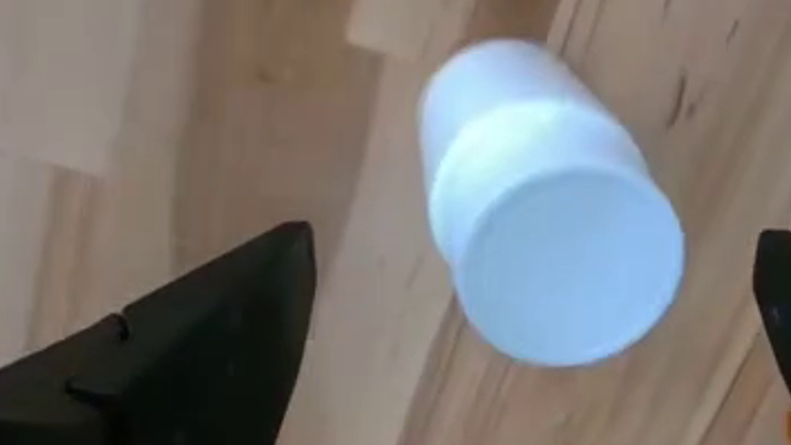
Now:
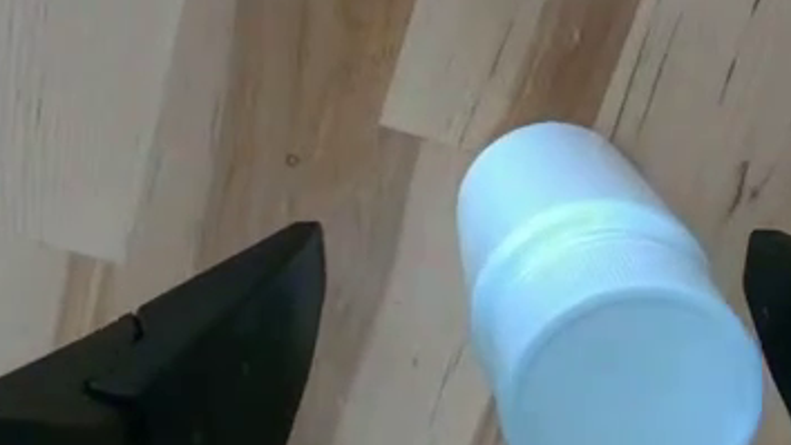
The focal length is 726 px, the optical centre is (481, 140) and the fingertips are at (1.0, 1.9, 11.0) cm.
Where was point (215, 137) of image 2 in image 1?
[190, 55]
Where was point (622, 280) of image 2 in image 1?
[561, 162]
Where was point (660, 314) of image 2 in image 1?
[592, 186]
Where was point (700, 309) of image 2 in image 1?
[630, 185]
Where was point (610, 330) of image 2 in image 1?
[549, 203]
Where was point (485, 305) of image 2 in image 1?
[443, 202]
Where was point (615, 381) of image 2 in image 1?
[555, 249]
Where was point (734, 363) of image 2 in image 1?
[657, 232]
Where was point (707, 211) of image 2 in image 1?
[649, 122]
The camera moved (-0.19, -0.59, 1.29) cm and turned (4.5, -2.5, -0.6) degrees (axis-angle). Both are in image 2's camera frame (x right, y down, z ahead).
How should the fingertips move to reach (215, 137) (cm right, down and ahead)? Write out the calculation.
Same point in image 1: (190, 55)
Lens distortion: small
Corrected for the turn = (190, 55) rotated by (-4.5, 2.5, 0.6) degrees = (228, 111)
Disparity in y = 111 - 137 = -26 px
Pixels from centre = 111 - 140 = -29 px
Depth = (focal length * move down - pixels from centre * move ahead) / disparity = (726 * (-0.59) - (-29) * 1.29) / (-26) = (-428.34 - (-37.41)) / (-26) = -390.93 / (-26) = 15.0 cm
Right of the camera = (x - centre x) * depth / focal length = (215 - 481) * 15.0 / 726 = -5.5 cm
Down from the camera = (y - centre y) * depth / focal length = (137 - 140) * 15.0 / 726 = -0.1 cm
From the fingertips = (right, down, depth) - fingertips = (-5.5, -0.1, 15.0) - (1.0, 1.9, 11.0) = (-6.5, -2.0, 4.0) cm
Between the fingers? no
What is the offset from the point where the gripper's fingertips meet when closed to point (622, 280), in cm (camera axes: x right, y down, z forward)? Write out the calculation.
Same point in image 1: (561, 162)
Lens distortion: small
Corrected for the turn = (561, 162) rotated by (-4.5, 2.5, 0.6) degrees = (593, 221)
Disparity in y = 221 - 280 = -59 px
Pixels from centre = 221 - 140 = 81 px
Depth = (focal length * move down - pixels from centre * move ahead) / disparity = (726 * (-0.59) - 81 * 1.29) / (-59) = (-428.34 - 104.49) / (-59) = -532.83 / (-59) = 9.0 cm
Right of the camera = (x - centre x) * depth / focal length = (622 - 481) * 9.0 / 726 = 1.7 cm
Down from the camera = (y - centre y) * depth / focal length = (280 - 140) * 9.0 / 726 = 1.7 cm
From the fingertips = (right, down, depth) - fingertips = (1.7, 1.7, 9.0) - (1.0, 1.9, 11.0) = (0.7, -0.2, -2.0) cm
Between the fingers? yes
